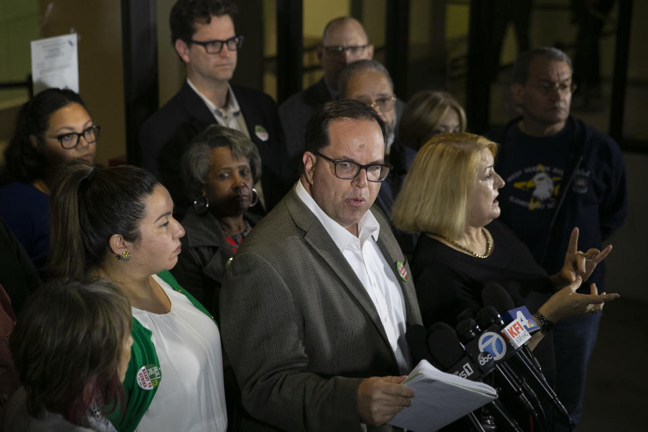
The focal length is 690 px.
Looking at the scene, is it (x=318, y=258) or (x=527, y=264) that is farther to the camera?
(x=527, y=264)

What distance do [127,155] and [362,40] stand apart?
1.55 meters

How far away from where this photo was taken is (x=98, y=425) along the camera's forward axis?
1.51 meters

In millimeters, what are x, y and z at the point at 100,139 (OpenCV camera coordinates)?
(-1143, -393, 3529)

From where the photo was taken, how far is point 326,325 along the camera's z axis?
1830 mm

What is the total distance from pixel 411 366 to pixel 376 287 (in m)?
0.26

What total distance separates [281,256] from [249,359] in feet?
0.91

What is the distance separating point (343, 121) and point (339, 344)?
61 cm

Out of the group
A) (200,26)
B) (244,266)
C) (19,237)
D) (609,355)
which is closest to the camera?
(244,266)

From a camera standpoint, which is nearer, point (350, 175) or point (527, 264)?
point (350, 175)

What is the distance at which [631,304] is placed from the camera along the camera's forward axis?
214 inches

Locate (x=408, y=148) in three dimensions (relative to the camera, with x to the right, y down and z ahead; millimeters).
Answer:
(433, -346, 3516)

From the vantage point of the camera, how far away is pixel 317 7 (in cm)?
508

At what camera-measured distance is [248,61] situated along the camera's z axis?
15.0ft

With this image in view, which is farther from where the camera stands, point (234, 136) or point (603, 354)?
point (603, 354)

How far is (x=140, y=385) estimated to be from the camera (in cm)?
168

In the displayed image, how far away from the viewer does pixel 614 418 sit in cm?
376

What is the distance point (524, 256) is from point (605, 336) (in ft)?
8.52

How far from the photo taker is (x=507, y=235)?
8.91 ft

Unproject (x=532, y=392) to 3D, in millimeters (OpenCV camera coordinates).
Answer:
(570, 482, 1880)

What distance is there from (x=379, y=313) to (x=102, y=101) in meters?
2.24

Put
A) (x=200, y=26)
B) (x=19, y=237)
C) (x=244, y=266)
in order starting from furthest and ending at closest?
(x=200, y=26)
(x=19, y=237)
(x=244, y=266)

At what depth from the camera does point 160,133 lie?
10.3 feet
